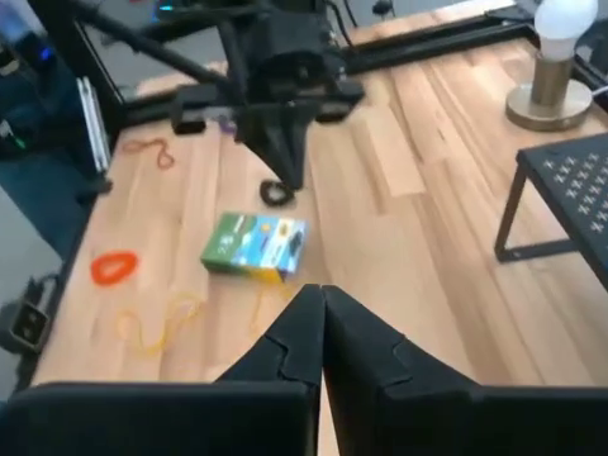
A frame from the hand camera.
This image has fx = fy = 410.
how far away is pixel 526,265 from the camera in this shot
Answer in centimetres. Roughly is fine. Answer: About 41 cm.
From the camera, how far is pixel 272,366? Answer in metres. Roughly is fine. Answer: It's 0.06 m away.
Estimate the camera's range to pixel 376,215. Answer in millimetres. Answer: Depth: 494 mm.
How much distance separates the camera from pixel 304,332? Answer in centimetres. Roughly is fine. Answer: Estimated at 8 cm.
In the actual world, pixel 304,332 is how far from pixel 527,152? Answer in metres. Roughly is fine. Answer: Around 0.31 m.
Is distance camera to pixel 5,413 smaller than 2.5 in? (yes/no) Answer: Yes
